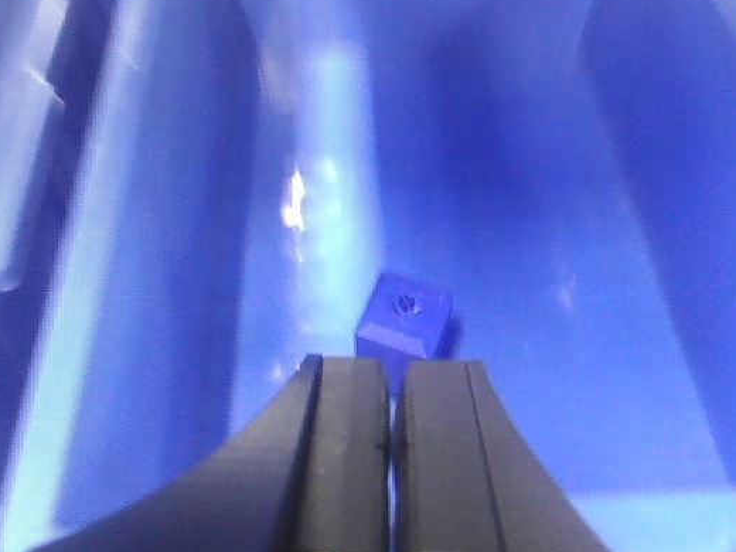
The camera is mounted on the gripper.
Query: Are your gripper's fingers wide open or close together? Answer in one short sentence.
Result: My gripper's fingers are close together, with only a narrow gap between them.
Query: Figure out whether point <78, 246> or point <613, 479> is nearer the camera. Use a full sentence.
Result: Between point <78, 246> and point <613, 479>, the nearer to the camera turns out to be point <78, 246>.
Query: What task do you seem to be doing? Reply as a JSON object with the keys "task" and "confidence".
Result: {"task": "picking up or placing a small blue block in a blue bin", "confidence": "medium"}
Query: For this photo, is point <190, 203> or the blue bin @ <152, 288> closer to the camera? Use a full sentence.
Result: Looking at point <190, 203> and the blue bin @ <152, 288>, what sits nearer the lens is the blue bin @ <152, 288>.
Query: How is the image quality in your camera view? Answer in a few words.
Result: Soft and grainy, with bright glare.
